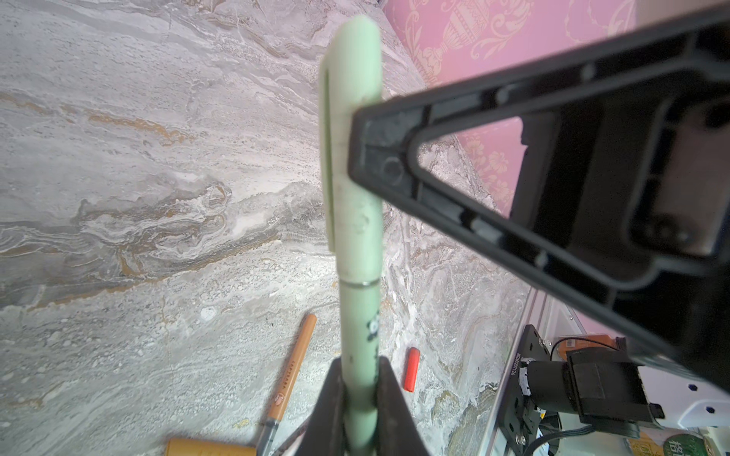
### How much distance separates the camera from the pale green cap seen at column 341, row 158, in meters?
0.059 meters, roughly.

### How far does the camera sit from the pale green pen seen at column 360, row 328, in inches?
2.7 inches, roughly.

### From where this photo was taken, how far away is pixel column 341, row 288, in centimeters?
Around 6.7 centimeters.

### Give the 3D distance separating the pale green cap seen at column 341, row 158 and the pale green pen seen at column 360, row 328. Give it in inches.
My estimate is 1.6 inches.

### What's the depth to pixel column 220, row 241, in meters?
Pixel column 220, row 241 sits about 0.230 meters away.

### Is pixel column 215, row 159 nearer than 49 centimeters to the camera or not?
Yes.

